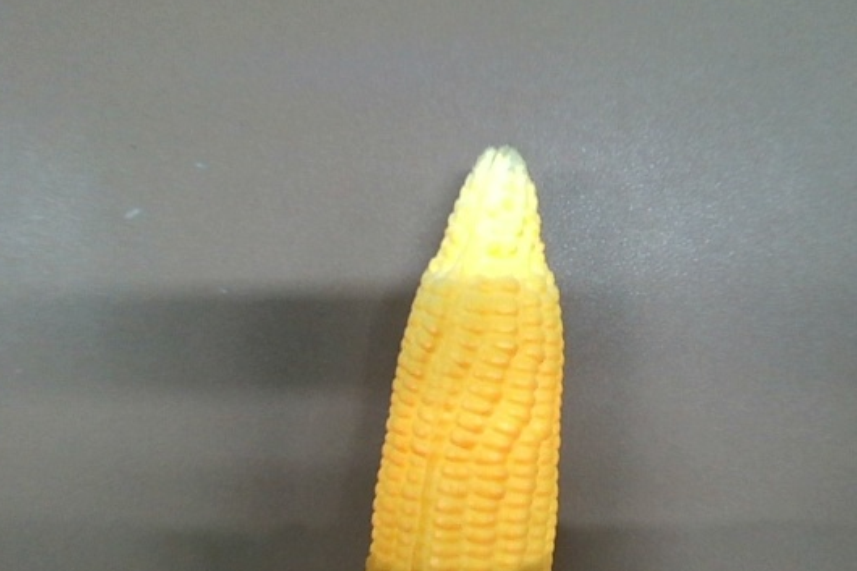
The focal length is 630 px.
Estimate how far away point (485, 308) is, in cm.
13.8
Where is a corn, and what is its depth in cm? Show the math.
Pixel: (466, 490)
Edge pixels: (384, 444), (556, 461)
Apparent size = √((556 - 384)² + (461 - 444)²) = 173 px
Actual size ≈ 4.0 cm
Depth = focal length · actual size / apparent size = 630 · 4.0 / 173 = 14.6 cm
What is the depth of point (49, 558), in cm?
18.6
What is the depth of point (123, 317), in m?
0.175
